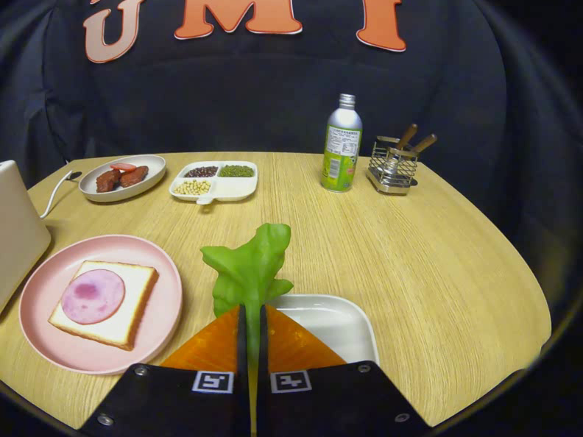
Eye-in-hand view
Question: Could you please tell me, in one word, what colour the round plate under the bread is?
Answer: Pink

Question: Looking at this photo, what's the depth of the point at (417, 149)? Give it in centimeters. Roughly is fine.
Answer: The distance from the camera to the point at (417, 149) is 41 centimeters.

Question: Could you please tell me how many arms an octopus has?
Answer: An octopus has eight arms.

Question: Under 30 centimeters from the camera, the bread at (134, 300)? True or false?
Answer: true

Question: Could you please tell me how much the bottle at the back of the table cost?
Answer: I can't tell its price from the photo.

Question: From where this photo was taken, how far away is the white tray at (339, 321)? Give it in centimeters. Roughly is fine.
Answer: Seen from the camera, the white tray at (339, 321) lies at a depth of 21 centimeters.

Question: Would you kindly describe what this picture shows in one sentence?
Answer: A gripper holds a green lettuce leaf over a wooden table set with plates of food, a divided dish, a bottle and a small wire holder, in front of a dark cloth backdrop.

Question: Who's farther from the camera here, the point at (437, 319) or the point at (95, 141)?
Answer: Comparing the point at (95, 141) and the point at (437, 319), the more distant object is the point at (95, 141).

